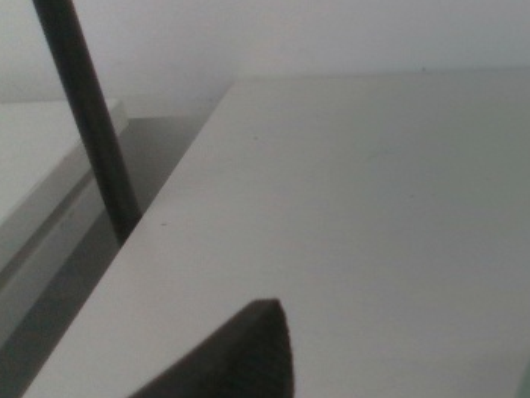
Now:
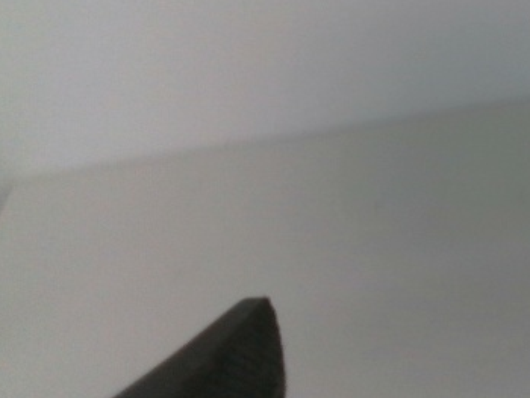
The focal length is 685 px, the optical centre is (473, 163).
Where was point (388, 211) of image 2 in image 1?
out of view
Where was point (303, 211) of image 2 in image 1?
[502, 122]
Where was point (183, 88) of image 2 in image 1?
[404, 4]
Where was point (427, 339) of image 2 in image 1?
out of view
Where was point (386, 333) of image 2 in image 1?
out of view
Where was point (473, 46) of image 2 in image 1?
out of view
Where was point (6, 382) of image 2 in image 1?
[224, 213]
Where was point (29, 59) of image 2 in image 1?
out of view
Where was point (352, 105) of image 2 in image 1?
out of view
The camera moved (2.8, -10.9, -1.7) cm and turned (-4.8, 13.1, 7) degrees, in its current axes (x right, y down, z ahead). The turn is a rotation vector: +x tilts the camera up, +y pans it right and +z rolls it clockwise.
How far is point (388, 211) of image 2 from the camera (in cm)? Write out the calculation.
Match in image 1: out of view, so can't triangulate
Estimated depth ≈ 53.8 cm
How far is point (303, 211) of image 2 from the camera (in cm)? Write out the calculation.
Match in image 1: (502, 122)
Lens distortion: small
With the camera's turn undone = (502, 122) rotated by (4.8, -13.1, -7) degrees = (335, 69)
Shift in y = 69 − 211 = -142 px
Pixels from centre = 69 − 163 = -94 px
Depth = (focal length × move down − pixels from centre × move ahead) / shift = (685 × (-10.9) − (-94) × (-1.7)) / (-142) = (-7466.5 − 159.8) / (-142) = -7626.3 / (-142) = 53.7 cm
